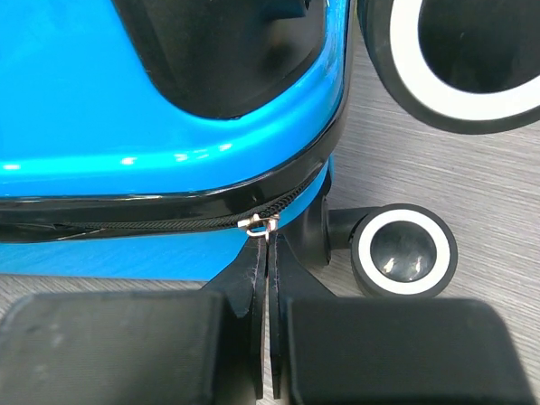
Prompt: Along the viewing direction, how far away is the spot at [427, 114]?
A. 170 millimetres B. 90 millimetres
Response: B.

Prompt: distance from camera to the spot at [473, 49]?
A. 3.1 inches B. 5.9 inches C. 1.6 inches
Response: A.

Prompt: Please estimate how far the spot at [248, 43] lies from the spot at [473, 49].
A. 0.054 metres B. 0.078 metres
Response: A.

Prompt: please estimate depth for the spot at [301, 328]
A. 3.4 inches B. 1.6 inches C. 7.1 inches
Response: B.

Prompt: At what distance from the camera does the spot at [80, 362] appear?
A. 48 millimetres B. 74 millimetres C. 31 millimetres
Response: C.

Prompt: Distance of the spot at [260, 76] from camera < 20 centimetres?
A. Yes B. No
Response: A.

